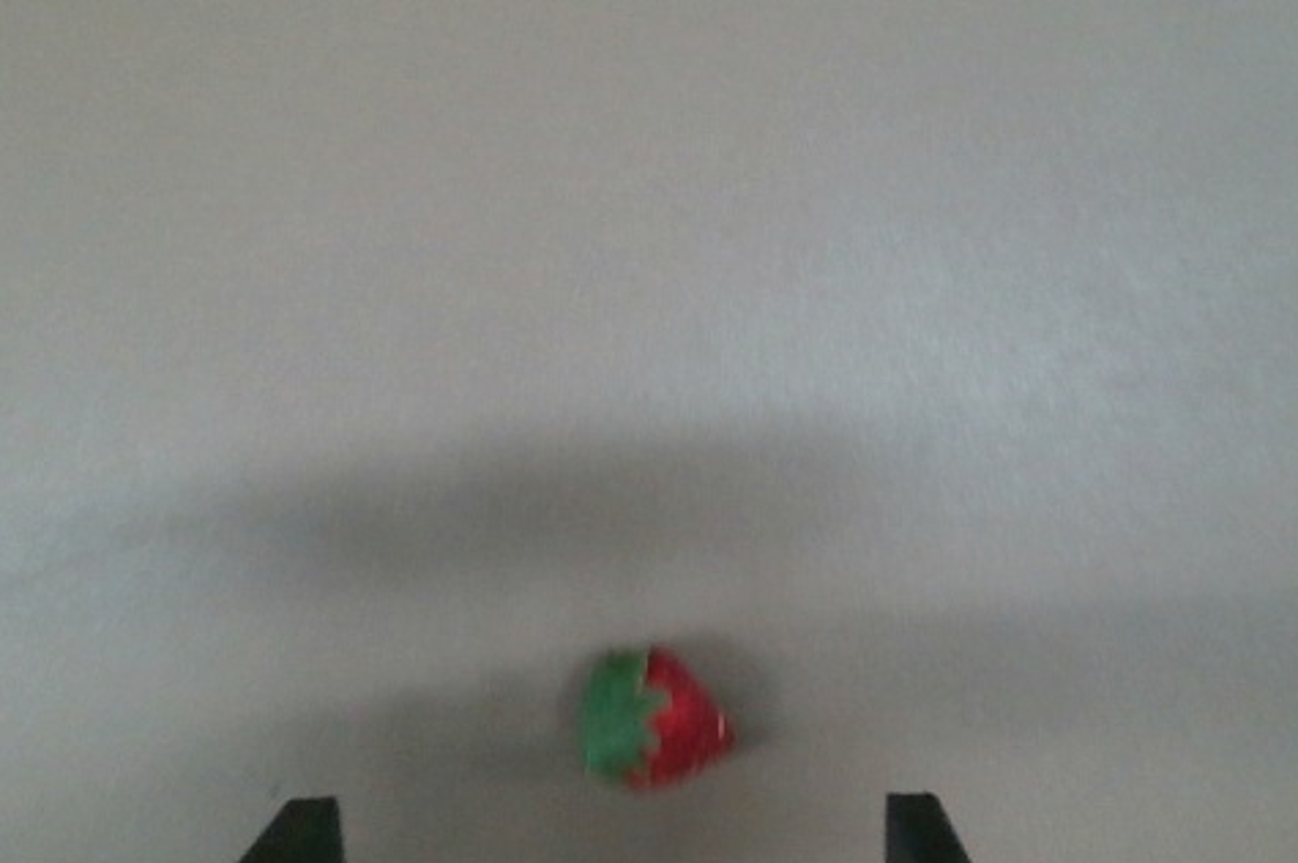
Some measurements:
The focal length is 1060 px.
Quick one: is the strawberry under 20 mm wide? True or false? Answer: false
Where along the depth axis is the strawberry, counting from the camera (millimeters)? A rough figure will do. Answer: 249
